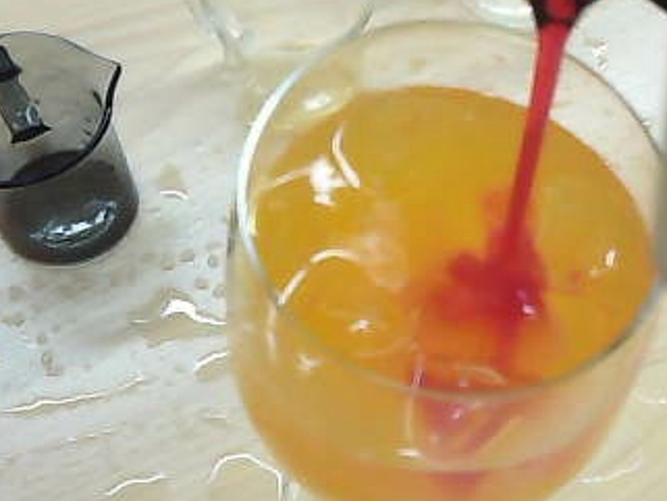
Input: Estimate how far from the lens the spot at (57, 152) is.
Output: I'd estimate 376 millimeters.
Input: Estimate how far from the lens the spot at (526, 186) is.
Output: I'd estimate 154 millimeters.
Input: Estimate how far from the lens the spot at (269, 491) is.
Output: I'd estimate 316 millimeters.
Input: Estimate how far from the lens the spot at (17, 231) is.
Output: I'd estimate 341 millimeters.
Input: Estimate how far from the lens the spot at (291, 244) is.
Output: I'd estimate 147 millimeters.
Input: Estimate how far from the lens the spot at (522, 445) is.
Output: I'd estimate 140 millimeters.
